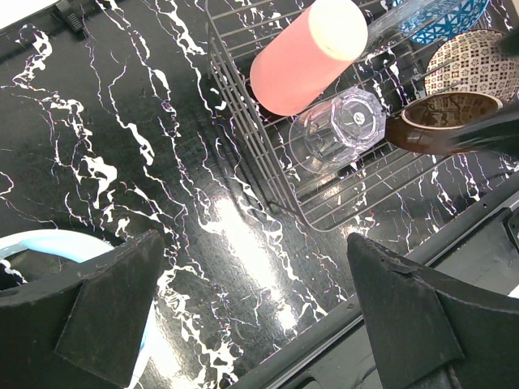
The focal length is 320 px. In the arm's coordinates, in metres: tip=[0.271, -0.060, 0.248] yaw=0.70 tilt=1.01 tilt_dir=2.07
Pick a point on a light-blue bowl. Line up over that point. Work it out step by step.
Light-blue bowl: at (32, 243)
Spot straight below the gripper: (197, 235)
Gap right in the picture ≈ -0.155 m
Gap up in the picture ≈ -0.008 m
Picture right, in the arm's axes = (cos(yaw), sin(yaw)) = (cos(0.70), sin(0.70)) = (0.765, 0.644)
Picture up, in the arm's axes = (-sin(yaw), cos(yaw)) = (-0.644, 0.765)
Move = gap right × picture right + gap up × picture up = -0.155 × (0.765, 0.644) + (-0.008) × (-0.644, 0.765) = (-0.113, -0.106) m
Goal = tip + move = (0.271, -0.060) + (-0.113, -0.106) = (0.158, -0.166) m
Distance to move = √((-0.113)² + (-0.106)²) = 0.155 m
Lined up to begin with (within 0.02 m)? 0.155 ≥ 0.02, so no
